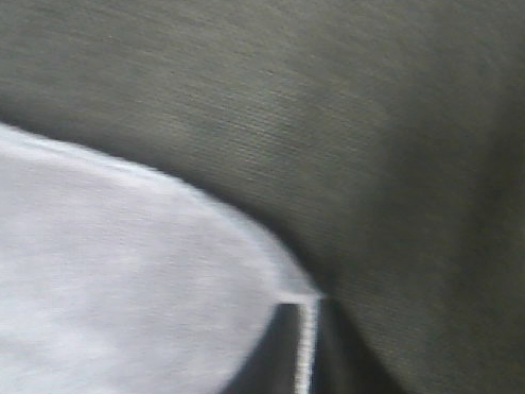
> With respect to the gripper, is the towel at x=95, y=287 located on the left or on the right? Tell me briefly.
For the towel at x=95, y=287, it's left.
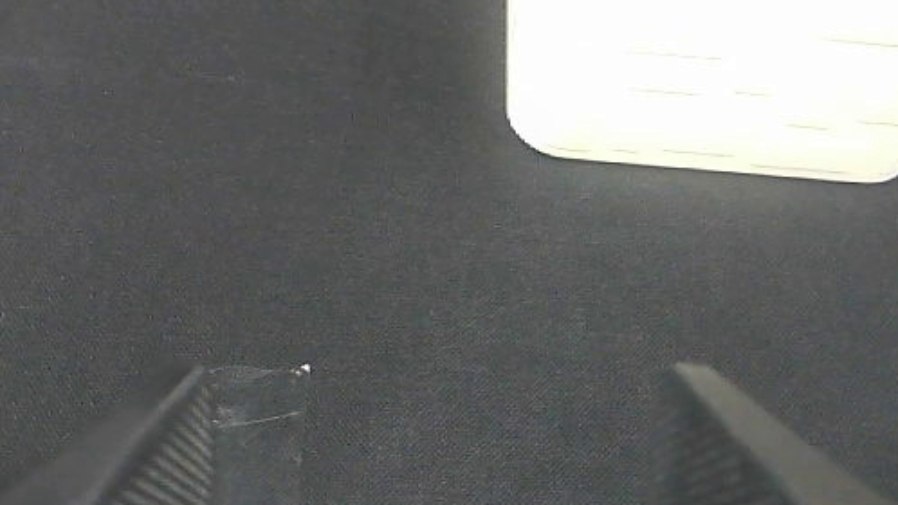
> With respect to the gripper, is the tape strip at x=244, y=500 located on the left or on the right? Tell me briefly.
For the tape strip at x=244, y=500, it's left.
